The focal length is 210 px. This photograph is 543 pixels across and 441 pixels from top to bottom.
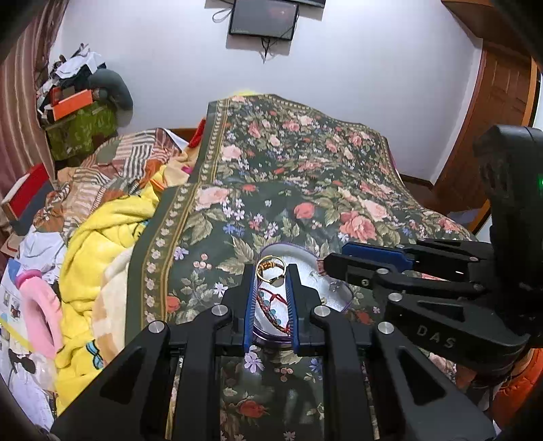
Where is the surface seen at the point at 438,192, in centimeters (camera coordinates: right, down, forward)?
(180.9, -28.9, 173.5)

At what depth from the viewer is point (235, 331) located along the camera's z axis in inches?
2.80

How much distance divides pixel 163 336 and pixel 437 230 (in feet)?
1.45

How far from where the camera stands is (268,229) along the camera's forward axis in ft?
0.85

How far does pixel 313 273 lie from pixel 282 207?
110 millimetres

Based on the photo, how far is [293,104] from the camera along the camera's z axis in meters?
0.74

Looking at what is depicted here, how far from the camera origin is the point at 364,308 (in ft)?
0.67

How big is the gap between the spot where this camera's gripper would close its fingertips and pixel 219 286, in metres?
0.09

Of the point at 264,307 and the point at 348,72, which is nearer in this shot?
the point at 264,307

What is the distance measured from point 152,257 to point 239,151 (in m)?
0.36

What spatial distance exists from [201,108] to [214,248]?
139.1 centimetres

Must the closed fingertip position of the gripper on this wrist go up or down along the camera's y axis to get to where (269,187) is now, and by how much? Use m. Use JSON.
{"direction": "up", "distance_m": 0.081}

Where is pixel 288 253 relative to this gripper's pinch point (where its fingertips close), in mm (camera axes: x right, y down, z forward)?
(16, 1, 80)

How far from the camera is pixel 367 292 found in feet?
0.72

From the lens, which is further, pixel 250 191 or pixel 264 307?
pixel 250 191

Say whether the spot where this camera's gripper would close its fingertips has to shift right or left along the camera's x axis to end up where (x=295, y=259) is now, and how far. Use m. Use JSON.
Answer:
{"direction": "right", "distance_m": 0.024}

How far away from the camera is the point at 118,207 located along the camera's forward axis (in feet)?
0.95

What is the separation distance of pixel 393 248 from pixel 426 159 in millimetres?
2289

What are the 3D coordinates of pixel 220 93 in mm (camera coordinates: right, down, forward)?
(-357, -853, 1207)

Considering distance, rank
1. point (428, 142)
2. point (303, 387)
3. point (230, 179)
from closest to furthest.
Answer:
point (303, 387), point (230, 179), point (428, 142)

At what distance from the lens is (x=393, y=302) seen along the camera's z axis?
0.253ft

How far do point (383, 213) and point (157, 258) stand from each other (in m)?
0.34

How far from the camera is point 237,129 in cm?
52.7

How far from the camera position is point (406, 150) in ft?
5.35

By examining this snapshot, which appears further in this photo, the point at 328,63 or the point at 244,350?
the point at 328,63

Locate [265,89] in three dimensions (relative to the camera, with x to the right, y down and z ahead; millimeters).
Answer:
(-50, -883, 1230)

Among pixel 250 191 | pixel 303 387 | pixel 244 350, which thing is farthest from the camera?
pixel 250 191
